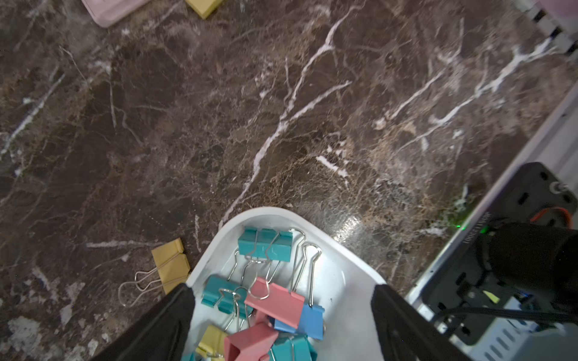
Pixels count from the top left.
How long is the pink binder clip at (x=281, y=303) in actual size? I need it in cm.

5

Work out which of the pink binder clip at (x=281, y=303) and the white storage box at (x=346, y=279) is closer to the camera.

pink binder clip

